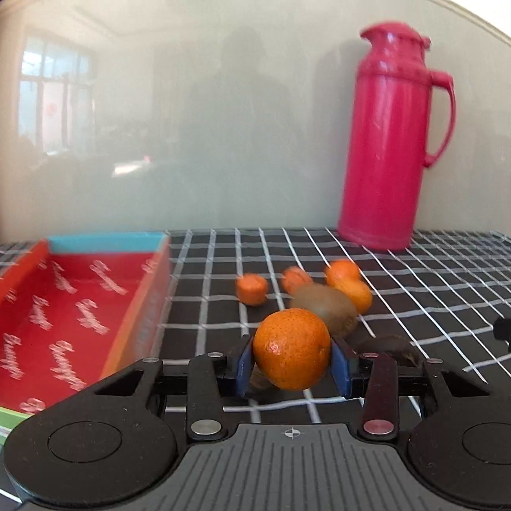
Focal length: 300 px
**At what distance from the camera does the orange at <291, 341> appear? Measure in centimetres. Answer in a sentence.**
From the viewpoint of this photo, the orange at <291, 341> is 11.8 centimetres away.

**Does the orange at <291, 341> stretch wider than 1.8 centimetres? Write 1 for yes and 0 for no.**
1

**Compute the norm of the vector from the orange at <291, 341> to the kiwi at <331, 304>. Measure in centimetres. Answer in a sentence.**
The distance from the orange at <291, 341> to the kiwi at <331, 304> is 11.8 centimetres.

